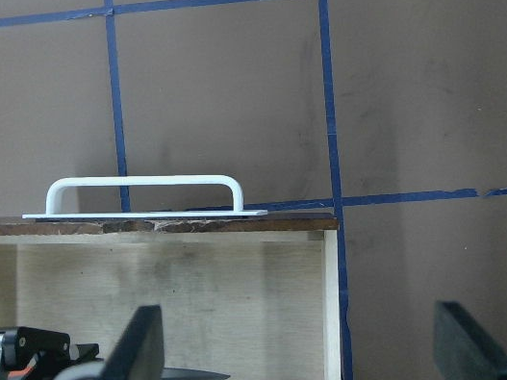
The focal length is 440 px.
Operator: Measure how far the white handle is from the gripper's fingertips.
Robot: Approximately 28.8 cm.
